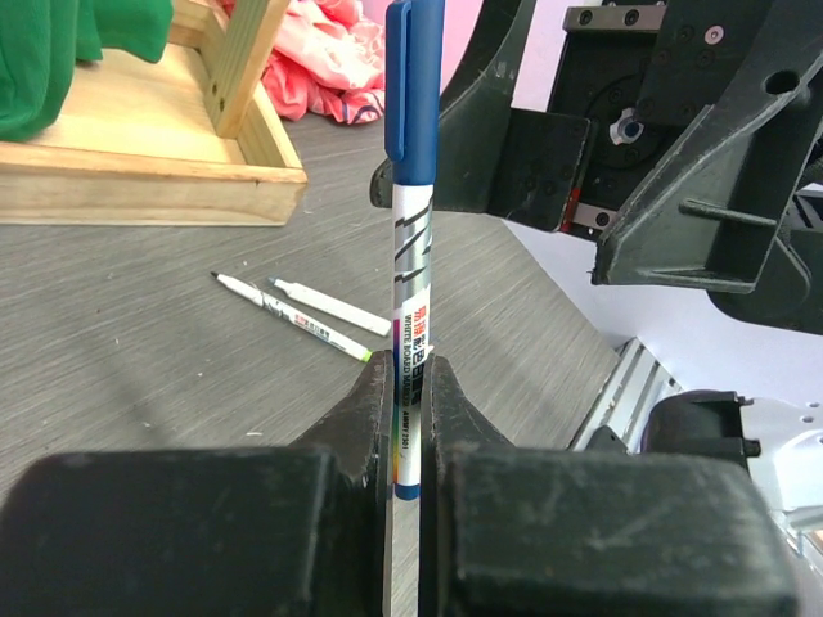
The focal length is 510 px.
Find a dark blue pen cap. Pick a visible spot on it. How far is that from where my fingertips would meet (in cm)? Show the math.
Where the fingertips would meet: pixel (404, 367), depth ≈ 14.9 cm
Dark blue pen cap: pixel (413, 19), depth ≈ 10.4 cm
Ahead = object depth − fingertip depth = 10.4 − 14.9 = -4.5 cm
Right of the fingertips ≈ 0.2 cm
Down from the fingertips ≈ -7.8 cm
Total distance = √(ahead² + right² + down²) = √((-4.5)² + 0.2² + (-7.8)²) = 9.0 cm
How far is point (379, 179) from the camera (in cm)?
18.4
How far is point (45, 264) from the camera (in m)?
0.300
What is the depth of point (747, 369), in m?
0.623
